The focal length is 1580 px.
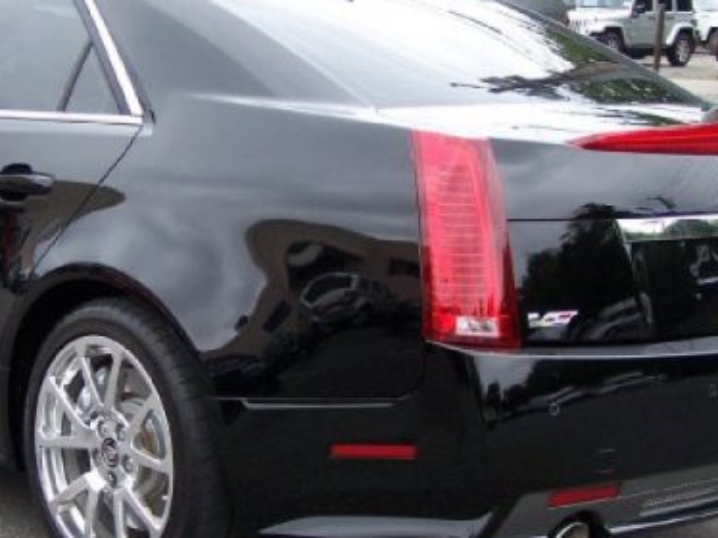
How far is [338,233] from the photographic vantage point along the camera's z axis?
3.49 metres

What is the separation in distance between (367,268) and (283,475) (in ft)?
1.68

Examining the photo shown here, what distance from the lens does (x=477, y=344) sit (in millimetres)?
3350

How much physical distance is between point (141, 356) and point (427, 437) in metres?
0.76

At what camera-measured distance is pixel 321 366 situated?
11.4 ft

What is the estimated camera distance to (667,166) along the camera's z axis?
143 inches

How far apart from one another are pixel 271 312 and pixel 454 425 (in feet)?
1.61

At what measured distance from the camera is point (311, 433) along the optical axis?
11.5 feet

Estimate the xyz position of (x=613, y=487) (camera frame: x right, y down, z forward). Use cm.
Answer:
(55, 47, 347)

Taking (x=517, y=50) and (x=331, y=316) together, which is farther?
(x=517, y=50)

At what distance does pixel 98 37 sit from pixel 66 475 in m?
1.17

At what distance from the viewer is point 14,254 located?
13.4 ft

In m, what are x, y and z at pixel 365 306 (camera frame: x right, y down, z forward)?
(0.01, 0.08, 3.43)

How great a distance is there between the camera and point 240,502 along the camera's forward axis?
11.8ft

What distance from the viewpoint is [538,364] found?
337 centimetres

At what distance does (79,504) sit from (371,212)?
116 centimetres

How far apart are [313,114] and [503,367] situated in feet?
2.56

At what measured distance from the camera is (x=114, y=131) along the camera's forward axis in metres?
3.99

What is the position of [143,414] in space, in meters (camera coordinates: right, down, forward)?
(-0.52, 0.35, 3.77)

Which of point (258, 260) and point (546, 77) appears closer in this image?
point (258, 260)
